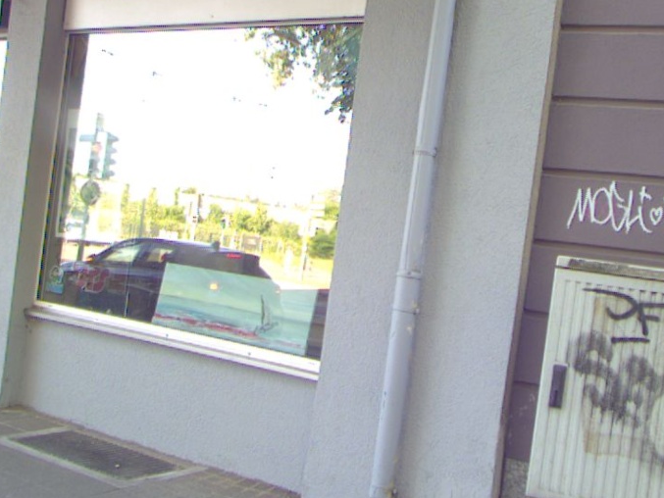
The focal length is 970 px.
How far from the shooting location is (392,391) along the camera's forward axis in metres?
4.50

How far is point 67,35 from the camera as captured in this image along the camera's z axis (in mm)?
6532

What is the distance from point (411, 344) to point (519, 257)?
2.09 ft

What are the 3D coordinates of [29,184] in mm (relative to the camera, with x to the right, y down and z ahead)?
(-2022, -411, 6451)

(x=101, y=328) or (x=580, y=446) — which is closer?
(x=580, y=446)

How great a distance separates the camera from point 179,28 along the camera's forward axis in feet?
19.5

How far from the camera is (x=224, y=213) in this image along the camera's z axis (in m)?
10.4

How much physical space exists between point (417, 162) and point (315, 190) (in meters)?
5.24

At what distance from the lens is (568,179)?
431 cm

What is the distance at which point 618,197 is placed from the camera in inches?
166

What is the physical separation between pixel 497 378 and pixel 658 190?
1.05 meters

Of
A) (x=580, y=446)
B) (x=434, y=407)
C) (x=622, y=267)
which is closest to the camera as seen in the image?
(x=580, y=446)

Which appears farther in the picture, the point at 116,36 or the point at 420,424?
the point at 116,36

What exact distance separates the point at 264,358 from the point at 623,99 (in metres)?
2.29

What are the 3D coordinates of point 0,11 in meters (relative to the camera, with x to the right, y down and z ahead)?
(-2.29, -1.58, 6.69)

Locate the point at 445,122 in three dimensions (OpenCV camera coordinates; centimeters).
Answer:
(54, -58, 461)

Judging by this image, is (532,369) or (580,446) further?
(532,369)

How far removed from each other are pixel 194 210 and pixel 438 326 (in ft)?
20.6

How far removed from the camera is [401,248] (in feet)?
15.4

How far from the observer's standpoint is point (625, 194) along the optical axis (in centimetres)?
422

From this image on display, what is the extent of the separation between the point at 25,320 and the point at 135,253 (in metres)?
2.48

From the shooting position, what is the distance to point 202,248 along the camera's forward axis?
10.5 metres

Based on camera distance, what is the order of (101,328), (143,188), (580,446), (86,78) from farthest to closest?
(143,188), (86,78), (101,328), (580,446)
